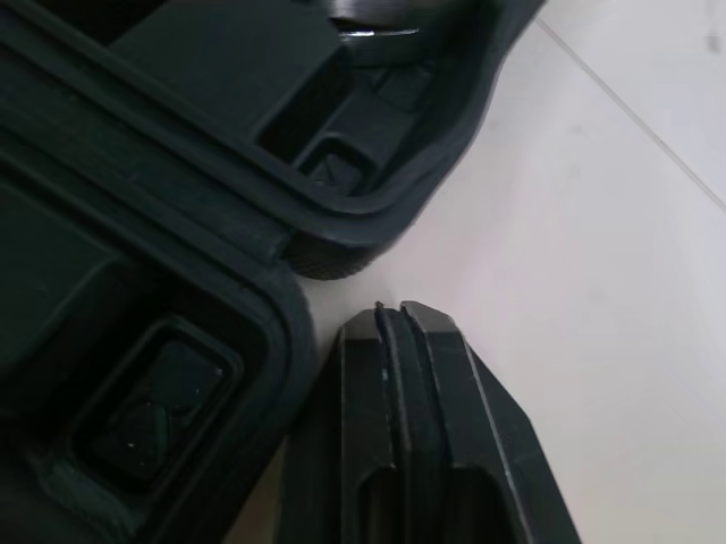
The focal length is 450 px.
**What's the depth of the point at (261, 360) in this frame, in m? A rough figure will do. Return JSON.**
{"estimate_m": 0.06}

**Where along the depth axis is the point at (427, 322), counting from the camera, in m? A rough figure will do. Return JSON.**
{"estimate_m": 0.08}

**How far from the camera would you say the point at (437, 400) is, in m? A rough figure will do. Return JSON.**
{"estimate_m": 0.06}

